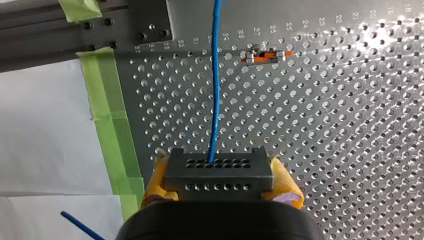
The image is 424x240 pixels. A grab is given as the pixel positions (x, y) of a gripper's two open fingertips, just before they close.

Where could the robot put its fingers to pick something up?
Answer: [[265, 37], [265, 75]]

